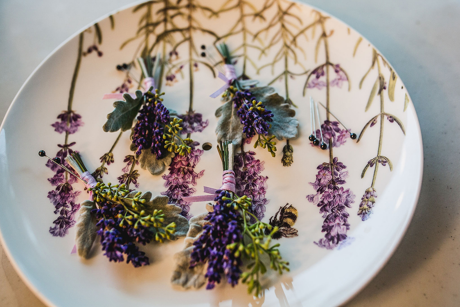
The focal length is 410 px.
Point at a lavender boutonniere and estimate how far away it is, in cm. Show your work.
Pixel: (252, 111)
Endpoints: (218, 48), (291, 150)
Size in pixels = √((291 - 218)² + (150 - 48)²) = 125 px
Physical size ≈ 9.0 cm
Distance = focal length × physical size / size in pixels = 410 × 9.0 / 125 = 29.5 cm
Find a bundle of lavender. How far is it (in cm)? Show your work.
Pixel: (231, 238)
Endpoints: (210, 289), (232, 144)
Size in pixels = √((232 - 210)² + (289 - 144)²) = 147 px
Physical size ≈ 8.5 cm
Distance = focal length × physical size / size in pixels = 410 × 8.5 / 147 = 23.7 cm
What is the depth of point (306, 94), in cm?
30.7
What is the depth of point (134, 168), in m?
0.287
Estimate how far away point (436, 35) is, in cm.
34.8
